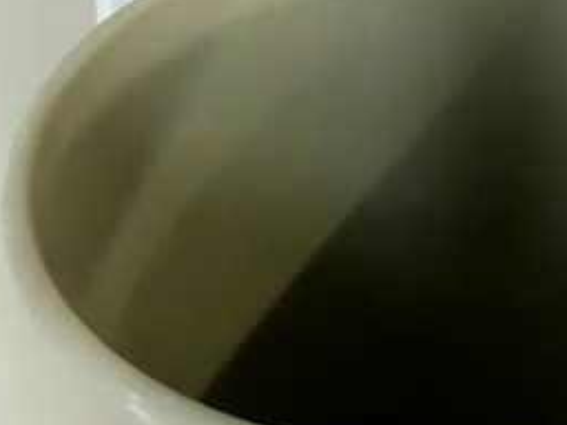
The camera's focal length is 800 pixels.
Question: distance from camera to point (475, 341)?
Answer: roughly 14.6 centimetres

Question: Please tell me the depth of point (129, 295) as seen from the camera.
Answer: roughly 10.6 centimetres

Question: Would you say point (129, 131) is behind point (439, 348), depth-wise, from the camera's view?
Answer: no

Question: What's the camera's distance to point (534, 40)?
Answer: roughly 10.9 centimetres

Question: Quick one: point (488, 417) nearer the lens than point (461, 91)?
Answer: no

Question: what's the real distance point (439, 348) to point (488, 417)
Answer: roughly 2.1 centimetres

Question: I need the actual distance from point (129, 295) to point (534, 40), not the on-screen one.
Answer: roughly 6.6 centimetres

